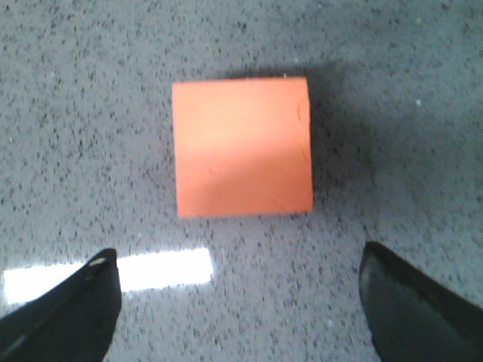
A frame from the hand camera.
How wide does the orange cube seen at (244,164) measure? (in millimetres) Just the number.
60
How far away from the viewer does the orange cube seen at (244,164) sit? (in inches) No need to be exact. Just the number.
6
